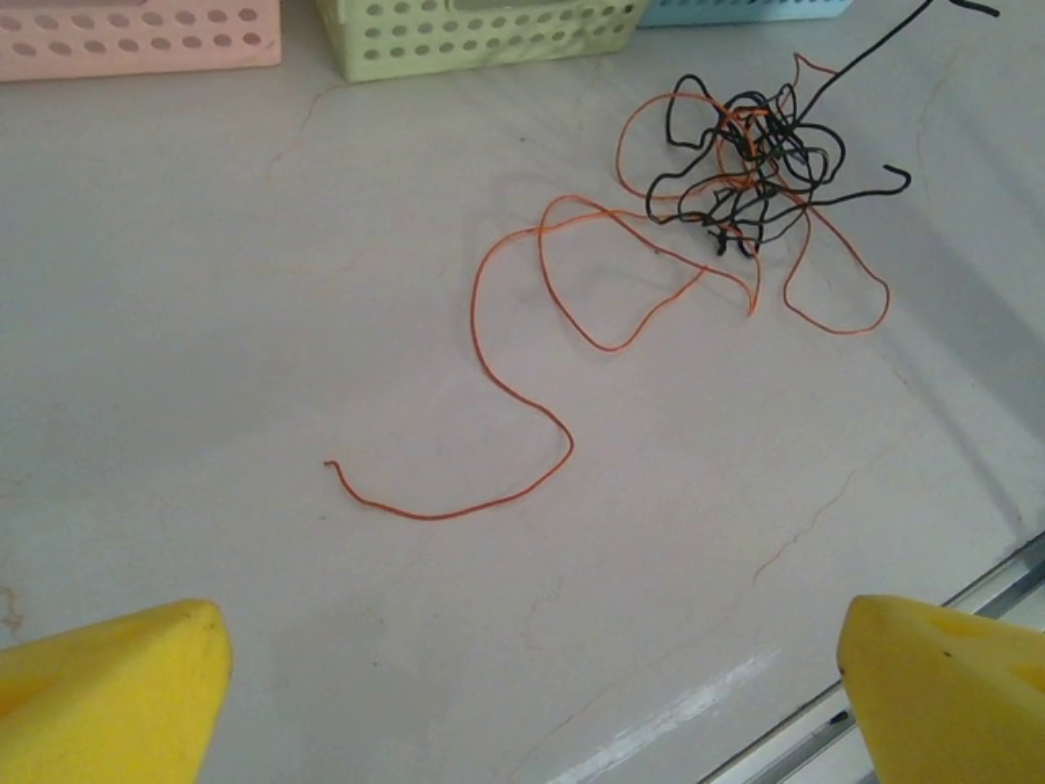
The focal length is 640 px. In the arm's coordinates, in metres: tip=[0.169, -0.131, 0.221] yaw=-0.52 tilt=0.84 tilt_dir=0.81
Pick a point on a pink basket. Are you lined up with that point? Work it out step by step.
Pink basket: pixel (53, 40)
Where the gripper would land if lowered vertically: (412, 630)
Gap right in the picture: about -0.186 m
Gap up in the picture: about 0.261 m
Picture right, in the arm's axes = (cos(yaw), sin(yaw)) = (cos(-0.52), sin(-0.52)) = (0.868, -0.497)
Picture up, in the arm's axes = (-sin(yaw), cos(yaw)) = (0.497, 0.868)
Move = gap right * picture right + gap up * picture up = -0.186 * (0.868, -0.497) + 0.261 * (0.497, 0.868) = (-0.032, 0.319) m
New position = tip + move = (0.169, -0.131) + (-0.032, 0.319) = (0.137, 0.188) m
Distance to move = sqrt((-0.032)^2 + 0.319^2) = 0.321 m
Lined up (within 0.02 m)? 0.321 >= 0.02, so no
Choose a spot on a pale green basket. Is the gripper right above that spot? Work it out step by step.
Pale green basket: pixel (382, 40)
Where the gripper would land if lowered vertically: (412, 630)
Gap right in the picture: about -0.036 m
Gap up in the picture: about 0.301 m
Picture right, in the arm's axes = (cos(yaw), sin(yaw)) = (cos(-0.52), sin(-0.52)) = (0.868, -0.497)
Picture up, in the arm's axes = (-sin(yaw), cos(yaw)) = (0.497, 0.868)
Move = gap right * picture right + gap up * picture up = -0.036 * (0.868, -0.497) + 0.301 * (0.497, 0.868) = (0.118, 0.279) m
New position = tip + move = (0.169, -0.131) + (0.118, 0.279) = (0.287, 0.148) m
Distance to move = sqrt(0.118^2 + 0.279^2) = 0.303 m
Lined up (within 0.02 m)? 0.303 >= 0.02, so no
